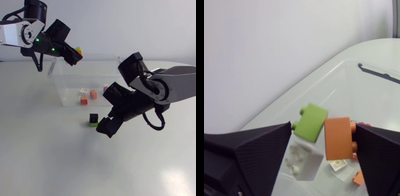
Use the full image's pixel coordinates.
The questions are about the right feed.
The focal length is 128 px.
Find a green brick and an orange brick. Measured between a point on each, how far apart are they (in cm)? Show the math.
Green brick: pixel (310, 122), depth ≈ 9.8 cm
Orange brick: pixel (338, 137), depth ≈ 8.8 cm
Gap across the image ≈ 2.3 cm
Depth gap = 9.8 − 8.8 = 1.0 cm
Total distance = √(gap across the image² + depth gap²) = √(2.3² + 1.0²) = 2.5 cm
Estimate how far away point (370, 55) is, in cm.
60.0
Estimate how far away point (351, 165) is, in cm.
26.1
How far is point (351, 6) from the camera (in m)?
0.629
